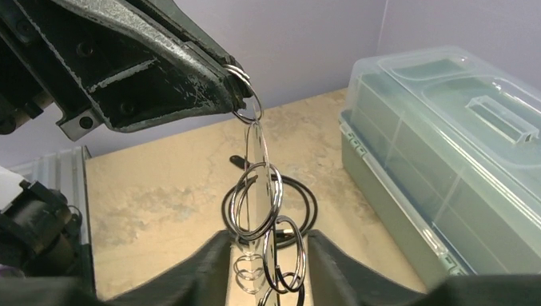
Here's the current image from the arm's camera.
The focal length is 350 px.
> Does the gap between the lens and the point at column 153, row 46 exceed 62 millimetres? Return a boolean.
true
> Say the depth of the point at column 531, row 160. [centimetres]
Estimated at 34.3 centimetres.
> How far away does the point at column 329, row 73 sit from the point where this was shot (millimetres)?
Maybe 879 millimetres.
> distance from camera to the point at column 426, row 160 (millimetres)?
Looks like 406 millimetres.
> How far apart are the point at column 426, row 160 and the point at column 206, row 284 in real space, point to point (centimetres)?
Close to 37.8 centimetres.
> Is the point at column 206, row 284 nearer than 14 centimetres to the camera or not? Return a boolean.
true
